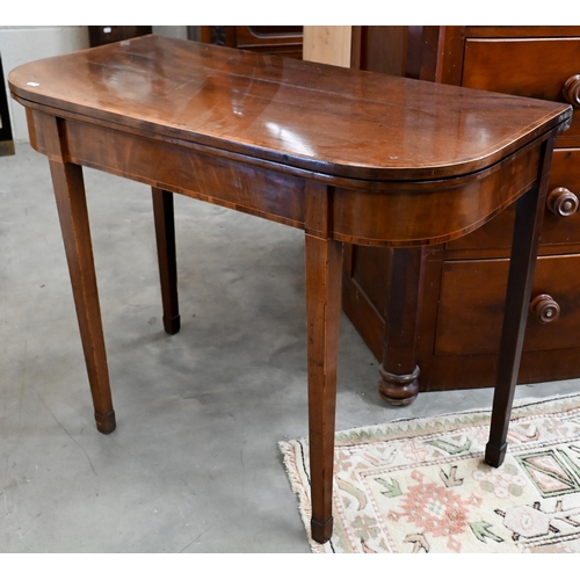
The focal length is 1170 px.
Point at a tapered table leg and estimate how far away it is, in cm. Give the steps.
Pixel: (517, 306)
Endpoints: (492, 464), (550, 139)
Span in the image = √((550 - 492)² + (464 - 139)²) = 330 px
True span ≈ 69.3 cm
Depth = focal length × true span / span in the image = 1170 × 69.3 / 330 = 245.7 cm
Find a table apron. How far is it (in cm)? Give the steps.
Pixel: (290, 191)
Endpoints: (33, 143), (502, 209)
Span in the image = √((502 - 33)² + (209 - 143)²) = 474 px
True span ≈ 86.6 cm
Depth = focal length × true span / span in the image = 1170 × 86.6 / 474 = 213.8 cm
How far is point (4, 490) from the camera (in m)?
2.595
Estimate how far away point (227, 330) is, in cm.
321.1
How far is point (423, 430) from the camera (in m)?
2.777
